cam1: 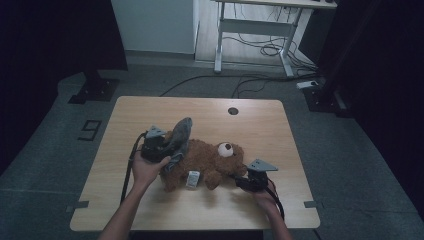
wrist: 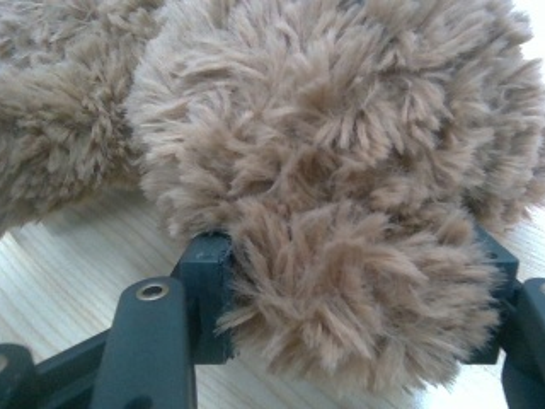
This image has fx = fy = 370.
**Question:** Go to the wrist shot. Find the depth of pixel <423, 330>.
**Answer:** 66 mm

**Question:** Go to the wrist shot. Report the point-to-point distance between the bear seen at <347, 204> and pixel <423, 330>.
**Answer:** 27 mm

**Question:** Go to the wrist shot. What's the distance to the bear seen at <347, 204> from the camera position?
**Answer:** 71 mm

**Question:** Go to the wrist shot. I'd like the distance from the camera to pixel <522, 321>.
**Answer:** 63 mm

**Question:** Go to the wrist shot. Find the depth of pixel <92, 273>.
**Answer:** 166 mm

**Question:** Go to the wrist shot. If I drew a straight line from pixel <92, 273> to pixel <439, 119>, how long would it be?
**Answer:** 153 mm

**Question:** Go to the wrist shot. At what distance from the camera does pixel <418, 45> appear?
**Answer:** 72 mm

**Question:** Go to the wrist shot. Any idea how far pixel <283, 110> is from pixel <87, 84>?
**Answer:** 99 mm

